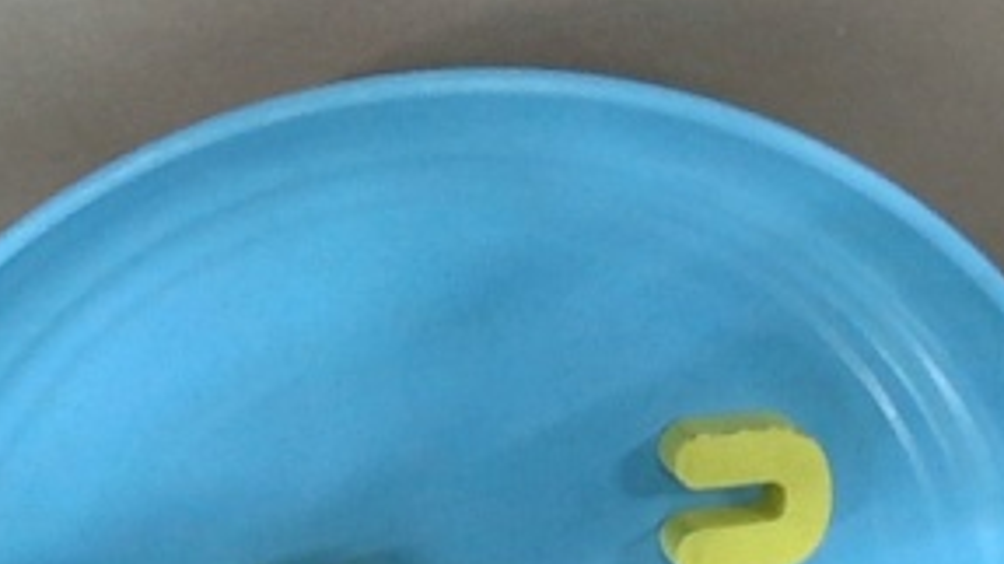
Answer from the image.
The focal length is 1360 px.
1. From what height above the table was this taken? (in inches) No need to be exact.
7
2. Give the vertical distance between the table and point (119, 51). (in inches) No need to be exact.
0
